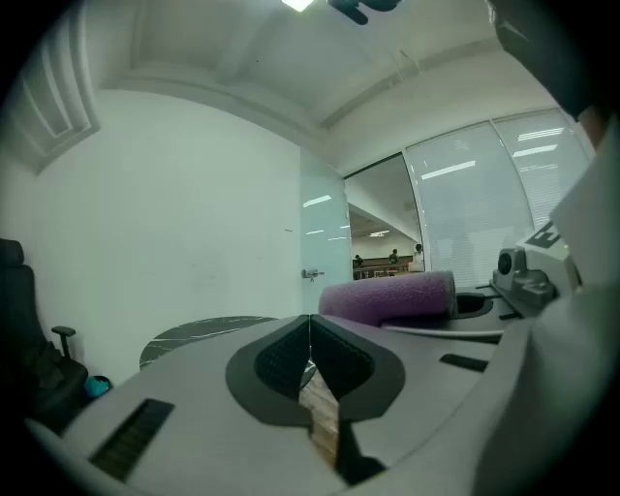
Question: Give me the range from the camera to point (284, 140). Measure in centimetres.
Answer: The camera is 144.3cm from point (284, 140).

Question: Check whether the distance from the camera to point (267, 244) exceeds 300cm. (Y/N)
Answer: N

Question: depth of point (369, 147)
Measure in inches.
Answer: The depth is 66.8in.

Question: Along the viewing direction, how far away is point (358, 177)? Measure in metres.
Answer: About 2.191m from the camera.

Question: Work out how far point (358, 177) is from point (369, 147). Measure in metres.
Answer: About 0.546m, straight-line.

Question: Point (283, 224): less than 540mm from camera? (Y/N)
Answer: N

